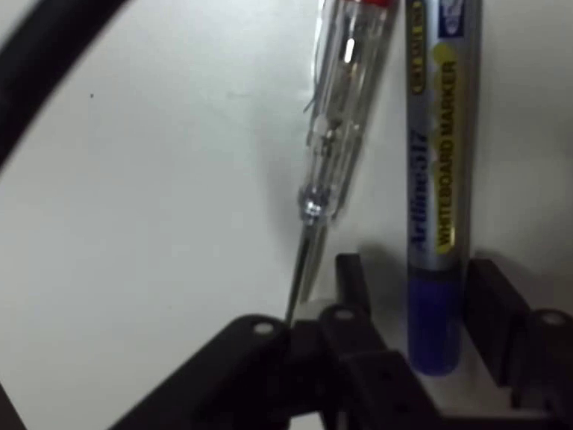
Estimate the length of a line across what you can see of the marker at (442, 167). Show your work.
Real size ~ 2.1 cm
Edge pixels: (406, 167), (473, 167)
Size in pixels = 473 - 406 = 67 px
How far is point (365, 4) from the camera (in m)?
0.15
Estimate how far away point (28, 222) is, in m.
0.21
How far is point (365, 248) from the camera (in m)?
0.19
